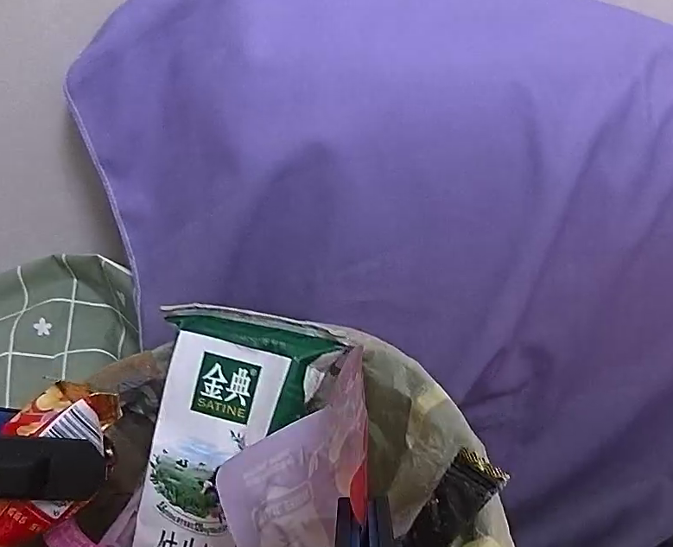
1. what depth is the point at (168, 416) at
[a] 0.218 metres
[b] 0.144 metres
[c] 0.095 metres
a
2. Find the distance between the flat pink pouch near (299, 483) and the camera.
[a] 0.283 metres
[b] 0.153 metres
b
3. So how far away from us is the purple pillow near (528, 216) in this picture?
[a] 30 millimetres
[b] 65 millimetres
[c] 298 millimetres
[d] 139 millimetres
c
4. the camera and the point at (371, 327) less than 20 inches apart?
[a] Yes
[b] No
a
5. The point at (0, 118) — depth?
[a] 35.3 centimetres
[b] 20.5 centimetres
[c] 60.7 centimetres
a
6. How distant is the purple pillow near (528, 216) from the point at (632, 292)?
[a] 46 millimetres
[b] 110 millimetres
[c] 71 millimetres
b
